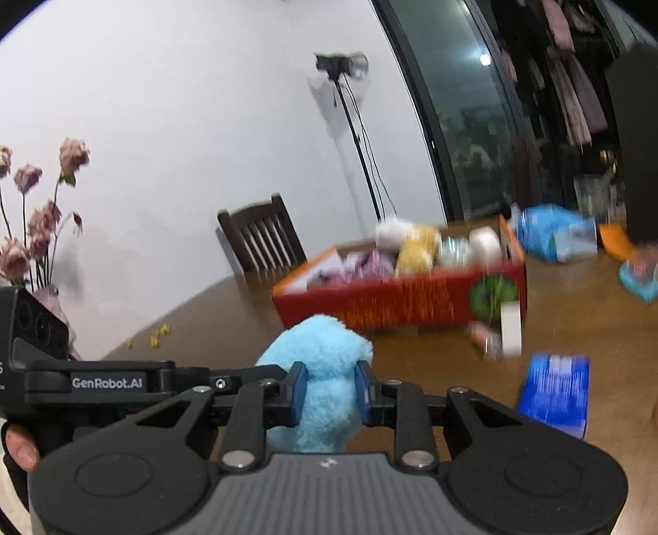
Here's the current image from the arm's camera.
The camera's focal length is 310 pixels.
Am I right that the point at (x=574, y=354) is closer to the camera than the point at (x=455, y=208), or not? -> Yes.
So which is further, the point at (x=559, y=143) or the point at (x=269, y=208)? -> The point at (x=559, y=143).
Please tell me the depth of the point at (x=492, y=60) as seen from the camera. -> 4.1 feet.
Checking: how far is the point at (x=312, y=243) from my camera right now? -> 5.2 feet.
Can you tell how far the point at (x=418, y=154) is from the camera? -> 5.6 feet.
How long would a straight line from the point at (x=455, y=208) to the point at (x=574, y=354) be? -> 6.1 feet.
how far the point at (x=492, y=60) from the point at (x=312, y=243) -> 5.4 feet.
